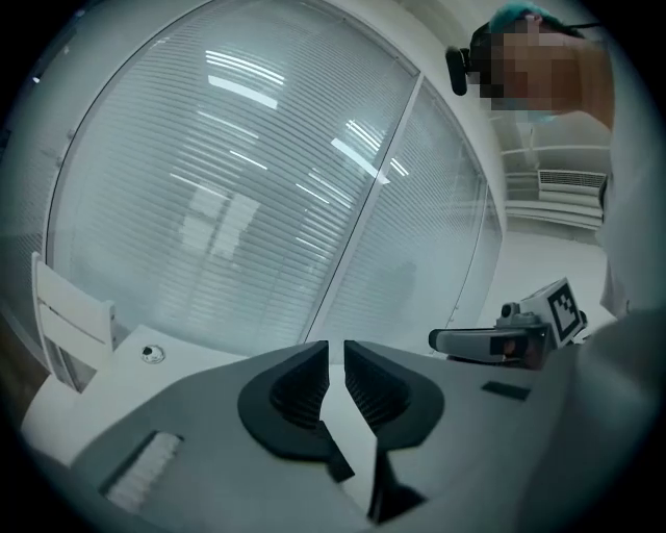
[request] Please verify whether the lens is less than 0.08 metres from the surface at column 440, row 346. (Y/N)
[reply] N
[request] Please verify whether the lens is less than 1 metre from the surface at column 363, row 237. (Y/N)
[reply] Y
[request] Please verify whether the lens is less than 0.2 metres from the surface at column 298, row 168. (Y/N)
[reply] N
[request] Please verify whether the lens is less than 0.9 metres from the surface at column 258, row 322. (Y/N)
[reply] Y
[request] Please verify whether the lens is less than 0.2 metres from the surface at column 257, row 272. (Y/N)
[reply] N
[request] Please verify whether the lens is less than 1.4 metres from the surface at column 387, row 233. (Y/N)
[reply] Y
